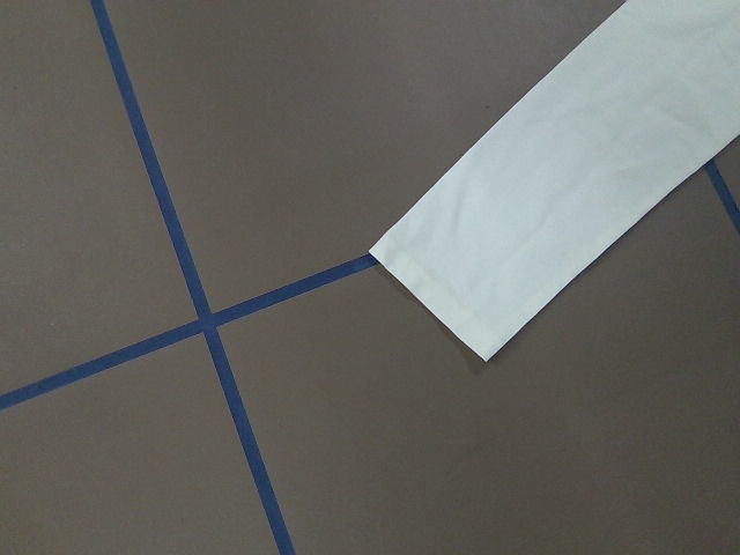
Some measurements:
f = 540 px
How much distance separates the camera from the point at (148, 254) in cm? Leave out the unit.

40.1

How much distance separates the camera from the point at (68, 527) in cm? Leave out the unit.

37.1

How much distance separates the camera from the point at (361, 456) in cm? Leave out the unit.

37.9

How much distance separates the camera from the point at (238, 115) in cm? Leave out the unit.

41.8

